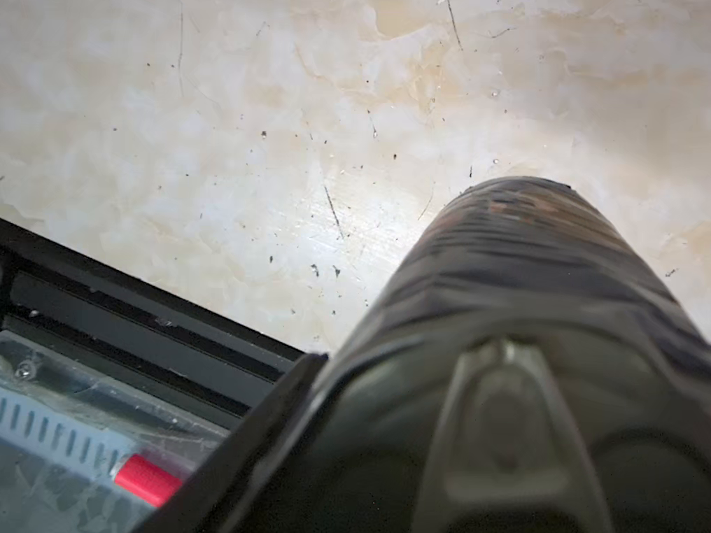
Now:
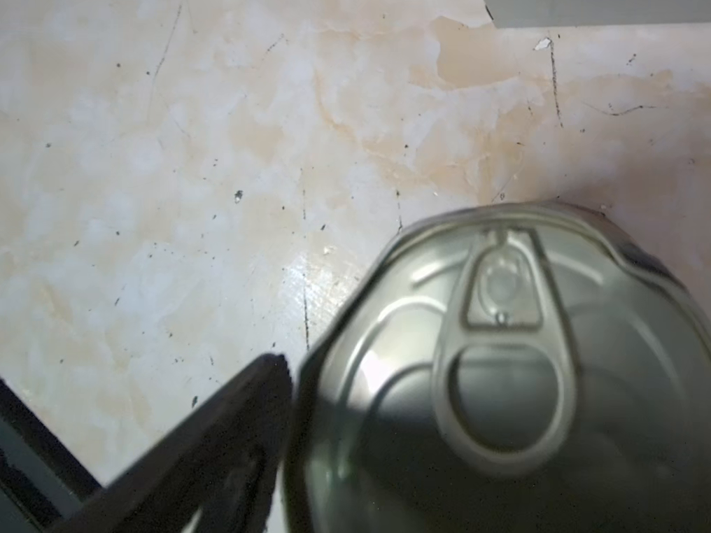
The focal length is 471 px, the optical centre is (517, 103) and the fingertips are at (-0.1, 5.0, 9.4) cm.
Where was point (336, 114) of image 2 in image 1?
[316, 69]
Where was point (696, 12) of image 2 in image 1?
out of view
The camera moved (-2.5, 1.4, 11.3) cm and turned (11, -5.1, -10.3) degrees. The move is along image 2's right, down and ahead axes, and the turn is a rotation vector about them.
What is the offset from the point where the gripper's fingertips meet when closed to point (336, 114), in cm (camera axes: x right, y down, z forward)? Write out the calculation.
Same point in image 1: (316, 69)
Lens distortion: small, but non-square pixels can throw off triangulation
Depth ≈ 20.3 cm
Right of the camera = (x - centre x) * depth / focal length = (336 - 517) * 20.3 / 471 = -7.8 cm
Down from the camera = (y - centre y) * depth / focal length = (114 - 103) * 20.3 / 471 = 0.5 cm
From the fingertips = (right, down, depth) - fingertips = (-7.8, 0.5, 20.3) - (-0.1, 5.0, 9.4) = (-7.7, -4.5, 10.9) cm
Would closing now pinch that exact spot? no
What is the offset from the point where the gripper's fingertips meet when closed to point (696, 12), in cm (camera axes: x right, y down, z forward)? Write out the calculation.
Same point in image 1: out of view, so can't triangulate
Depth ≈ 17.3 cm
Right of the camera ≈ 6.6 cm
Down from the camera ≈ -3.1 cm
From the fingertips = (right, down, depth) - fingertips = (6.6, -3.1, 17.3) - (-0.1, 5.0, 9.4) = (6.7, -8.1, 7.9) cm
Would closing now pinch that exact spot? no
